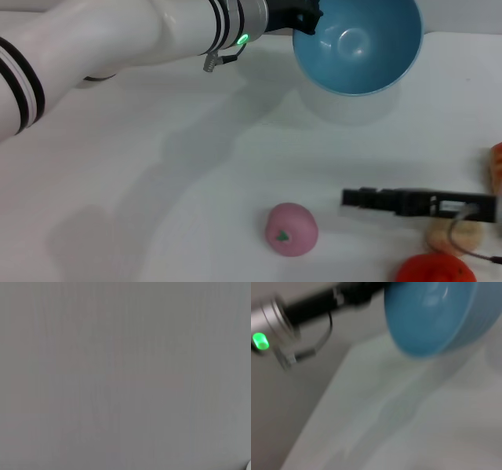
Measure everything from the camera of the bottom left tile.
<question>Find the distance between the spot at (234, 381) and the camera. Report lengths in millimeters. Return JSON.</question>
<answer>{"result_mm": 375}</answer>
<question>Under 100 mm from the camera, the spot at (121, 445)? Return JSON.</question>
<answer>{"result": false}</answer>
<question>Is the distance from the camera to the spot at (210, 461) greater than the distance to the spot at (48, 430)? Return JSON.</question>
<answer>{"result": true}</answer>
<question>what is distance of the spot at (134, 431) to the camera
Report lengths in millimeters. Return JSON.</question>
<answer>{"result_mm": 317}</answer>
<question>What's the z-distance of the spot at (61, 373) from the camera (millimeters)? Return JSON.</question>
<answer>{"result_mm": 254}</answer>
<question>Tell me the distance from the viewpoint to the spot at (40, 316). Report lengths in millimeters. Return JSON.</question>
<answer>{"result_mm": 230}</answer>
